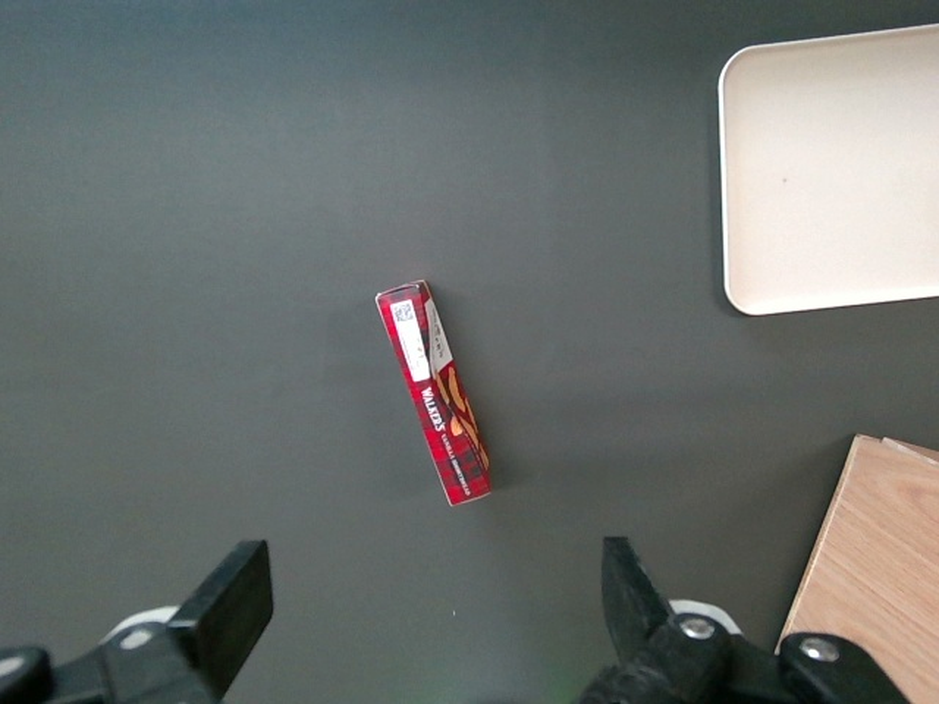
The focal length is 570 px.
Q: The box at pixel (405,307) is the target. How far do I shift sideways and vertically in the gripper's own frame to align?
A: left: 4.7 cm, up: 4.0 cm
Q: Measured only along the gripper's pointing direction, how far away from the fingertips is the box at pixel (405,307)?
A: 36.3 cm
